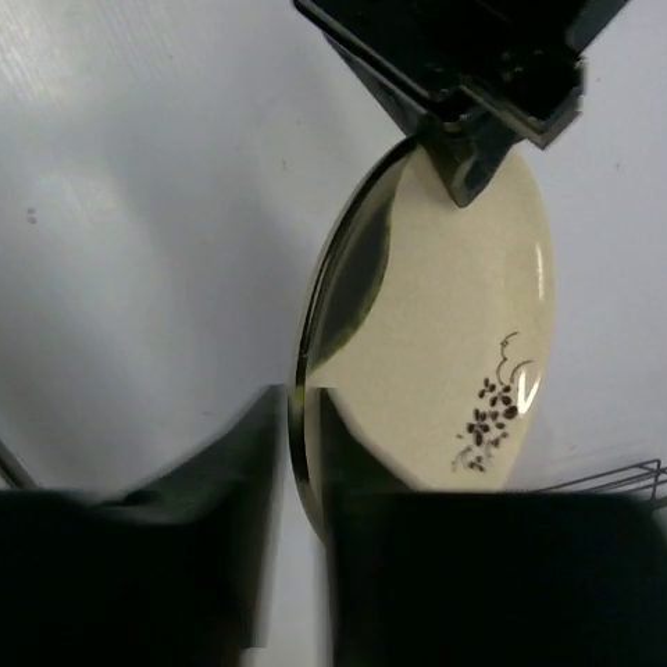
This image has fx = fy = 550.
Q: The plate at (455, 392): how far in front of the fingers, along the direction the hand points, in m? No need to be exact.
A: 0.05 meters
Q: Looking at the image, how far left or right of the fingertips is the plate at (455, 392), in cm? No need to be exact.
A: right by 7 centimeters
